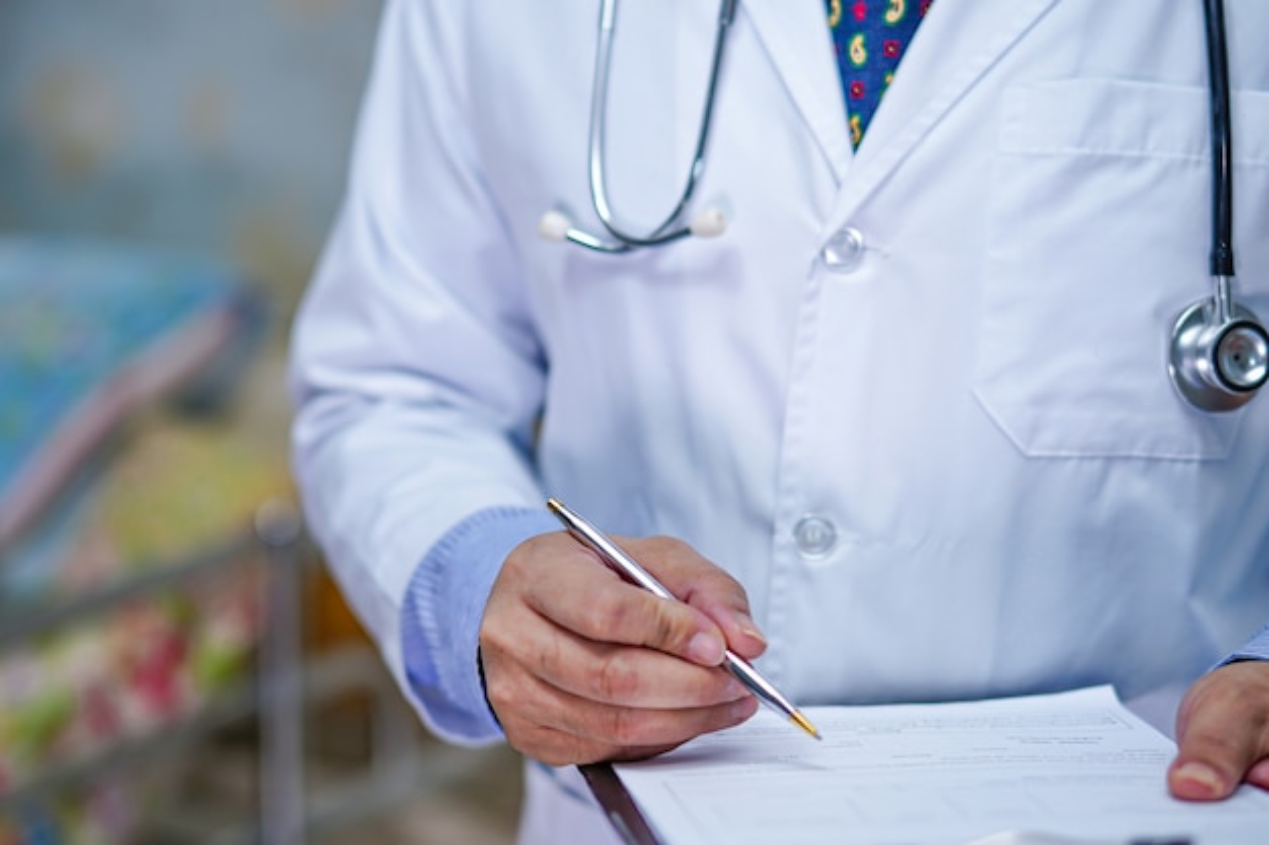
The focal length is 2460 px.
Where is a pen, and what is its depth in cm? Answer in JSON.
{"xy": [663, 592], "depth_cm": 84.5}
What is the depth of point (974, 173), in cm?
93.5
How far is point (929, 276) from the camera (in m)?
0.940
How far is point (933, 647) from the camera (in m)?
0.952
